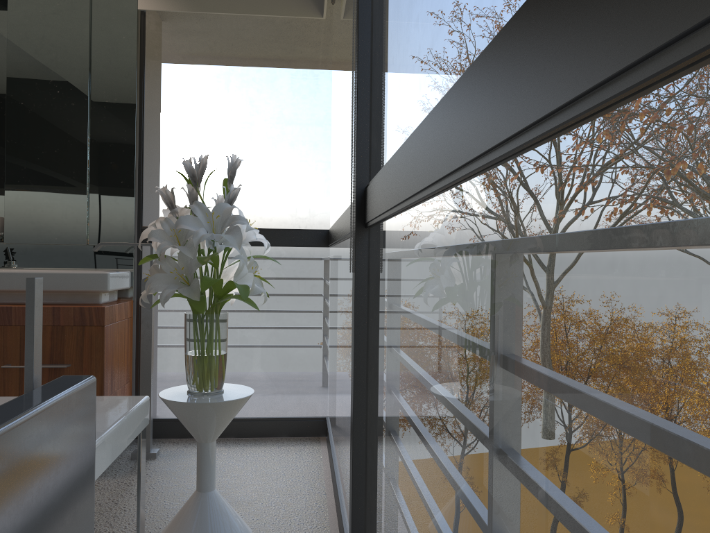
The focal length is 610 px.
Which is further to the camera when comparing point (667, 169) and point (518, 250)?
point (667, 169)

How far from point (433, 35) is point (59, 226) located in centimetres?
225

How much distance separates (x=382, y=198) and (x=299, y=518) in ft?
5.04

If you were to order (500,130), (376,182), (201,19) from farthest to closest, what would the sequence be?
(201,19)
(376,182)
(500,130)

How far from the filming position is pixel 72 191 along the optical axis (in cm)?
307

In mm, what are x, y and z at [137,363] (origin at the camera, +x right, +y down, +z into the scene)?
(-1105, 523, 3126)

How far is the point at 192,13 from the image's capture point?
830 cm

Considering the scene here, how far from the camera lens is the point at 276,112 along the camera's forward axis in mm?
5806

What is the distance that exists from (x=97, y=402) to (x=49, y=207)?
166 centimetres

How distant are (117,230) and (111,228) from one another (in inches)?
1.2

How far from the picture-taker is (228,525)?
6.46 ft

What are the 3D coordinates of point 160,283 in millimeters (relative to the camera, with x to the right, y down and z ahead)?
(-604, 72, 1909)

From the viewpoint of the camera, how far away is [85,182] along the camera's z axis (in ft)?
10.1

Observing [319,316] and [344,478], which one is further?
[319,316]

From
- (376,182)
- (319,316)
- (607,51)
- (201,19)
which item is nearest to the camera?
(607,51)

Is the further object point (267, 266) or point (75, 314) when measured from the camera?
point (267, 266)

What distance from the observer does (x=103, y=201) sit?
3095 mm

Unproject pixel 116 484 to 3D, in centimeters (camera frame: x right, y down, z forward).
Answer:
(-96, 91, 249)

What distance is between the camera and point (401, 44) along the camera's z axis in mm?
1738

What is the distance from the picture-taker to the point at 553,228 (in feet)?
53.3

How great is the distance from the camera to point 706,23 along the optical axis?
217 millimetres

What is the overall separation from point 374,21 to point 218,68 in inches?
123

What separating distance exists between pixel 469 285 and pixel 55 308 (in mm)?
1895
